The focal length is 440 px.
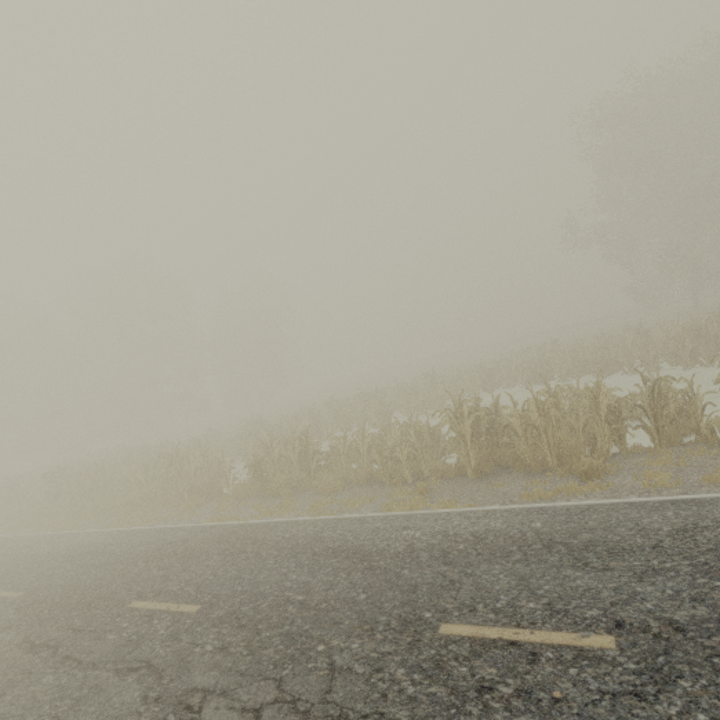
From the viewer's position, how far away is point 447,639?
4.63 meters

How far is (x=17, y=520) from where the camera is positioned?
20.7 m

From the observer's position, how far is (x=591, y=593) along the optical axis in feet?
15.8

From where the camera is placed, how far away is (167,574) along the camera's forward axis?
8.54 metres

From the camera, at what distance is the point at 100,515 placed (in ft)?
55.0

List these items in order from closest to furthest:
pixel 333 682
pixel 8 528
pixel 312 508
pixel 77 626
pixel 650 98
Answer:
pixel 333 682 < pixel 77 626 < pixel 312 508 < pixel 8 528 < pixel 650 98

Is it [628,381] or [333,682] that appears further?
[628,381]

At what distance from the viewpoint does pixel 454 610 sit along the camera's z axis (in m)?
5.11

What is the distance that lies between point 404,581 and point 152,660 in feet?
11.8

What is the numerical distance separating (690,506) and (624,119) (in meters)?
33.3

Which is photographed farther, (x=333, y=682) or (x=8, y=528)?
(x=8, y=528)

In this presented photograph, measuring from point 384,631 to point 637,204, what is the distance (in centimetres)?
3372

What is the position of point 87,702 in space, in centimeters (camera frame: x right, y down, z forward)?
(-336, 424, 514)

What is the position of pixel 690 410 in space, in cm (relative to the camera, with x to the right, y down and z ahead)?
(736, 116, 977)

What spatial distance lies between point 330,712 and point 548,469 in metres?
7.36

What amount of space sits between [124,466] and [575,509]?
692 inches

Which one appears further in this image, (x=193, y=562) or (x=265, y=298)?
(x=265, y=298)

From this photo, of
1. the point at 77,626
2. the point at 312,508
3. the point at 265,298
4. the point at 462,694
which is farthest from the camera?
the point at 265,298

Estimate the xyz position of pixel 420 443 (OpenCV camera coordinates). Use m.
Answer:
(1.59, 2.25, 11.54)

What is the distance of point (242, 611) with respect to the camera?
20.8 ft

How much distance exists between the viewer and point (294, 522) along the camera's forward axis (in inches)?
396
